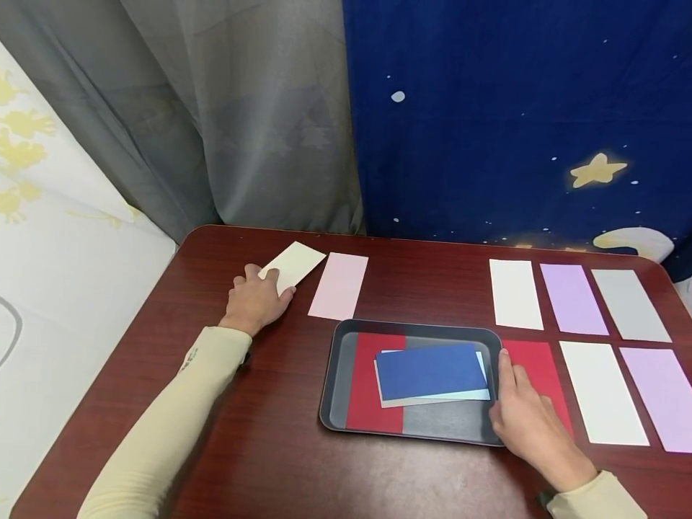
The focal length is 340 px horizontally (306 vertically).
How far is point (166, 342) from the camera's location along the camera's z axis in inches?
23.15

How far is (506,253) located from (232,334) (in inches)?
21.30

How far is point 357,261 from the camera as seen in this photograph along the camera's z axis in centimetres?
68.9

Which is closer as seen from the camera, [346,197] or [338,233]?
[346,197]

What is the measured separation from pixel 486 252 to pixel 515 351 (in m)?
0.232

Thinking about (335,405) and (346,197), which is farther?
(346,197)

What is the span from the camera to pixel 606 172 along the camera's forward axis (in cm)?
51.2

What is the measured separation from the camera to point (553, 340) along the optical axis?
0.555 m

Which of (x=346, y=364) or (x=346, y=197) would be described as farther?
(x=346, y=197)

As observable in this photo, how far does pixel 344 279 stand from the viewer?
26.02 inches

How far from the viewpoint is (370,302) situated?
24.58 inches

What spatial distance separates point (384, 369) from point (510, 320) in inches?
9.48

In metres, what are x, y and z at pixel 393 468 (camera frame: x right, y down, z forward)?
(0.065, 0.316, 0.462)

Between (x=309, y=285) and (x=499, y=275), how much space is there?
368 millimetres

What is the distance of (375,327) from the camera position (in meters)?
0.584

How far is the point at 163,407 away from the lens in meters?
0.414

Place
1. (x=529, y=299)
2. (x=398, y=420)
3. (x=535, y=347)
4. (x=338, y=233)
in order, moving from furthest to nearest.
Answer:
(x=338, y=233) → (x=529, y=299) → (x=535, y=347) → (x=398, y=420)

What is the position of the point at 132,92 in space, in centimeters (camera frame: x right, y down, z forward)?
(-37.3, -32.5, 62.1)

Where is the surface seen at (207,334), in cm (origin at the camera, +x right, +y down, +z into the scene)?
(-18.7, 11.4, 47.6)

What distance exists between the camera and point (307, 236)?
2.423ft

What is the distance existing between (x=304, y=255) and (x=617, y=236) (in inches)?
23.89

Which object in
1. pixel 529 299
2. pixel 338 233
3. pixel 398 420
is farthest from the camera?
pixel 338 233

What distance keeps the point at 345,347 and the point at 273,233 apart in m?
0.328
